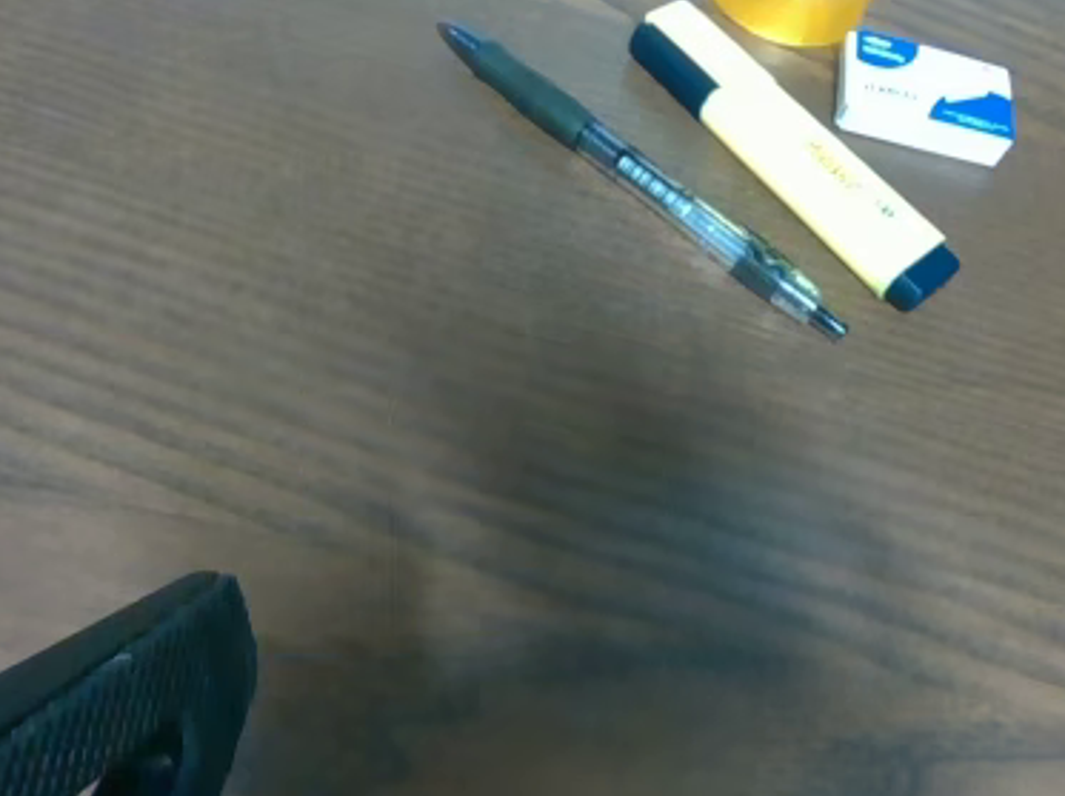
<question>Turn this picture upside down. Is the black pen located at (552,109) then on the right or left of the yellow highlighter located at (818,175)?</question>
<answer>Right.</answer>
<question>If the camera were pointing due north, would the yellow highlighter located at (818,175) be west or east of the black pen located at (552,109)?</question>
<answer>East.</answer>
